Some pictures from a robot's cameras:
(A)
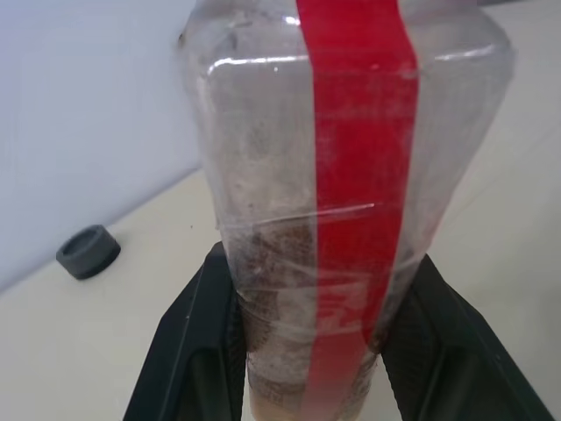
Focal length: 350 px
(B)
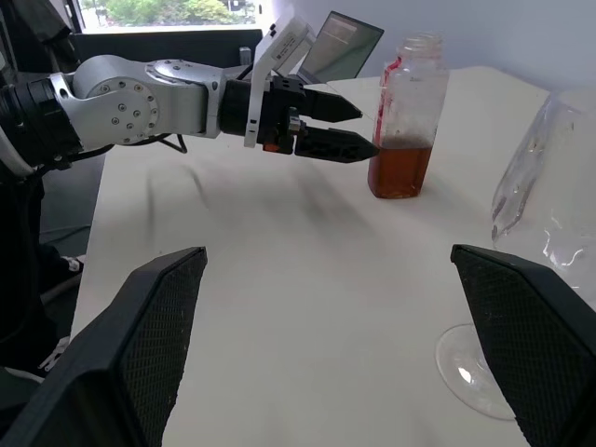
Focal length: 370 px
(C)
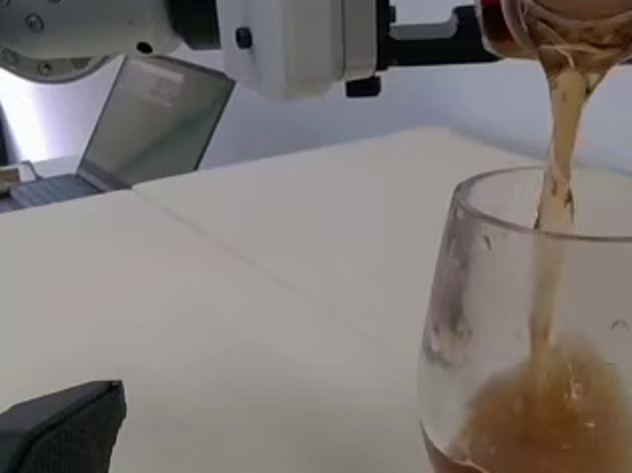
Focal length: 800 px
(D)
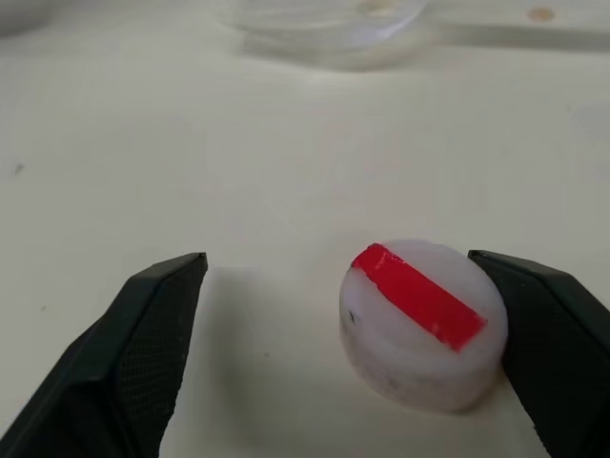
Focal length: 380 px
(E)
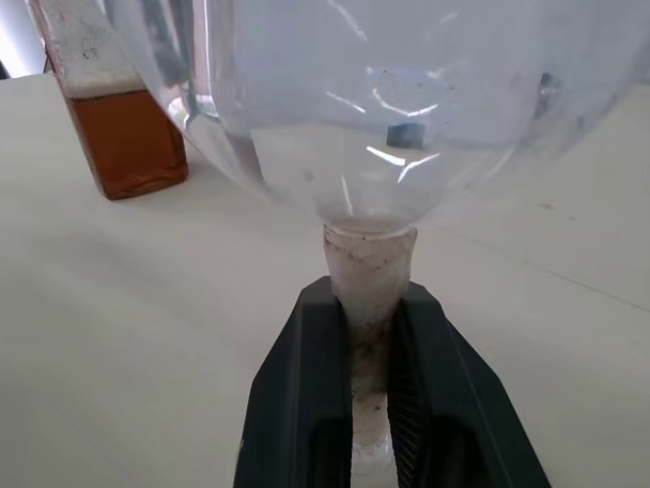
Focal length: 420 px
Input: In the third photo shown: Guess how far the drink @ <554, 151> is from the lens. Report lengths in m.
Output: Approx. 0.200 m.
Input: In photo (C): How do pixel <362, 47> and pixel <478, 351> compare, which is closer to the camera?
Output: Pixel <478, 351>.
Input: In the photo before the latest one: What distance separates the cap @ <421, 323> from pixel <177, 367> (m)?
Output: Approx. 0.052 m.
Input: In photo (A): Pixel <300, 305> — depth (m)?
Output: Approx. 0.062 m.
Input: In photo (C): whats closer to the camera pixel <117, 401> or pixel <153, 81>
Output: Pixel <117, 401>.
